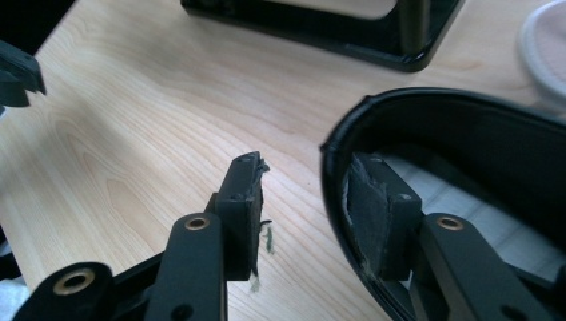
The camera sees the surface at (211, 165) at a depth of 0.239 m.
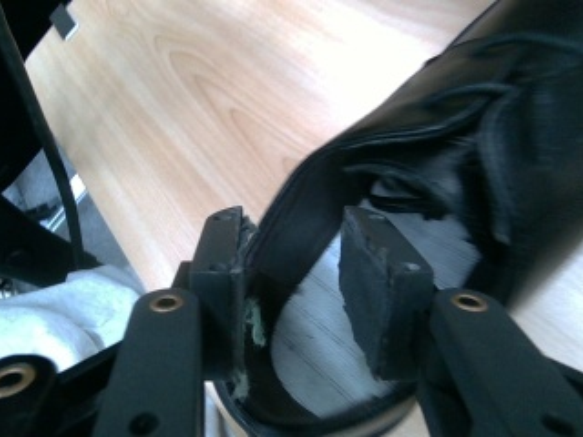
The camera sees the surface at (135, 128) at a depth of 0.304 m.
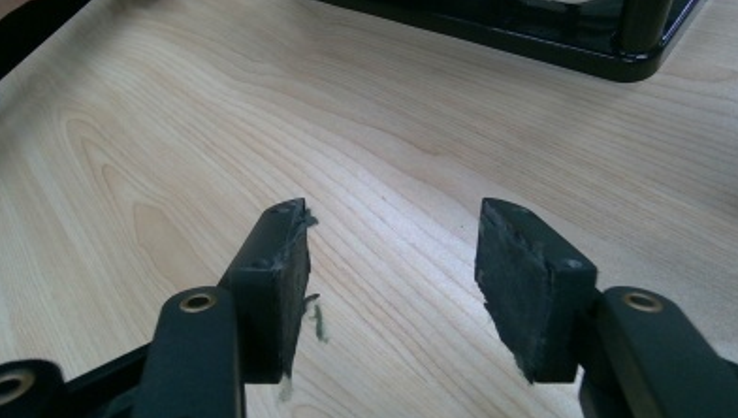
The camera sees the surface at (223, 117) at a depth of 0.273 m.
